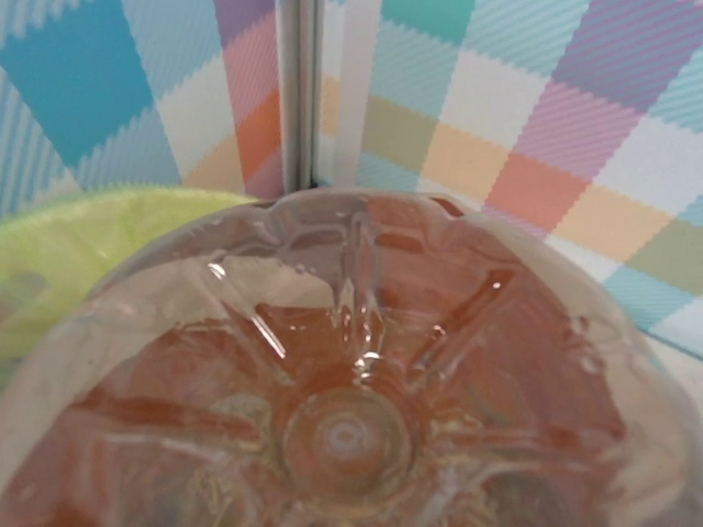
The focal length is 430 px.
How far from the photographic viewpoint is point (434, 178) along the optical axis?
54.7 centimetres

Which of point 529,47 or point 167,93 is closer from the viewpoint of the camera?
point 167,93

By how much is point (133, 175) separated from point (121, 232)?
13.5 centimetres

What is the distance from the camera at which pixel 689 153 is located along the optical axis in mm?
384

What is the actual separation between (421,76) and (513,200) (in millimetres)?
182

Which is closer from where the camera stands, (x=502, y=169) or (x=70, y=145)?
(x=70, y=145)

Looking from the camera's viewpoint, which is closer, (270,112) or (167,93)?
(167,93)

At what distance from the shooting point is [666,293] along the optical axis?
505 millimetres

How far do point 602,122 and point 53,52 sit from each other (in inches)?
17.27

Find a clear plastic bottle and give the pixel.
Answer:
(352, 384)

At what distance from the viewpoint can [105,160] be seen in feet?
1.05

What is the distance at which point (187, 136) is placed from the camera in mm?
394

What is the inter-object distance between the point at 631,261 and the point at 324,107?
1.354 feet

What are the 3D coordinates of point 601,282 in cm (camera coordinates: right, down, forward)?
(32.2, 2.2, 53.8)

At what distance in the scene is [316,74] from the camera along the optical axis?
508mm

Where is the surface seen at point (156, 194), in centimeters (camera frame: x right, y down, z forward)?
(-9.9, -3.7, 22.6)

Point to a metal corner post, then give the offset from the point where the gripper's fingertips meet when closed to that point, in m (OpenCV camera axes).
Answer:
(304, 99), offset (-0.050, -0.239, 0.436)

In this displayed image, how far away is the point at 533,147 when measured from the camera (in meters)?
0.45

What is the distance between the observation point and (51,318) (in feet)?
0.84
